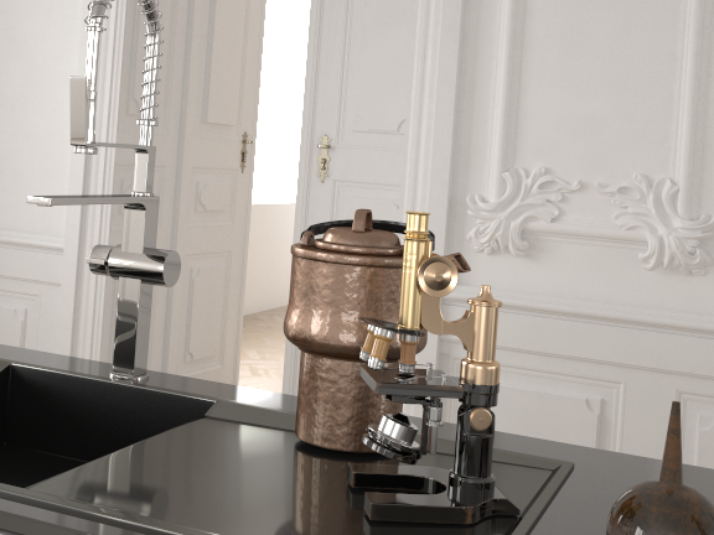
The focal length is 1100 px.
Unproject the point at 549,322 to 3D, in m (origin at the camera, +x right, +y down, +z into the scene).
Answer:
(0.63, 0.18, 3.75)

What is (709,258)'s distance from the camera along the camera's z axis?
357cm

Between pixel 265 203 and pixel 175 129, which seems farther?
pixel 265 203

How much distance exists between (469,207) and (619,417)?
2.74 feet

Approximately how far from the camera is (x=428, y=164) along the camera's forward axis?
3.85 m

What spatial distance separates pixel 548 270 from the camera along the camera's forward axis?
3.76 m

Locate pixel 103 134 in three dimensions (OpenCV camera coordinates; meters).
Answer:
(-1.01, -0.53, 4.30)

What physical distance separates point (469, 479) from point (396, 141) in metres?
3.44

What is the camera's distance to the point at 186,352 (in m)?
5.08

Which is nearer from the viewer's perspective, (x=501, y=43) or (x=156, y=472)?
(x=156, y=472)

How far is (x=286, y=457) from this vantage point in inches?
50.5

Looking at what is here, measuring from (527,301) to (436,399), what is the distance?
2.69 meters

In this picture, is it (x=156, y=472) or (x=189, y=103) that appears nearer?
(x=156, y=472)

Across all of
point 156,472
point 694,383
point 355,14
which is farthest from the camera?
point 355,14

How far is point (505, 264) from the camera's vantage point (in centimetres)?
381

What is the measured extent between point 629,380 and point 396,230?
2434mm

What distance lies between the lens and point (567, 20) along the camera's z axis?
12.1 ft

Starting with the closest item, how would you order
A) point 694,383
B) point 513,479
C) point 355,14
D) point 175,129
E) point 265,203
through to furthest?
1. point 513,479
2. point 694,383
3. point 355,14
4. point 175,129
5. point 265,203

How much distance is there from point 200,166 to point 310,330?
3.80 meters

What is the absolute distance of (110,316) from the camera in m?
4.52

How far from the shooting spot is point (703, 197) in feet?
11.7

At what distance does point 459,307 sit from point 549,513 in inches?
106

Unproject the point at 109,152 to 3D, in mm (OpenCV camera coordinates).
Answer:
(-988, -454, 4306)
